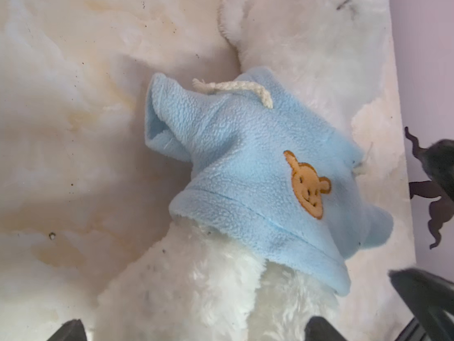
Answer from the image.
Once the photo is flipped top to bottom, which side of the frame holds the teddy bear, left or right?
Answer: right
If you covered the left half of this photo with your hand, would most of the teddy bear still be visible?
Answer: yes
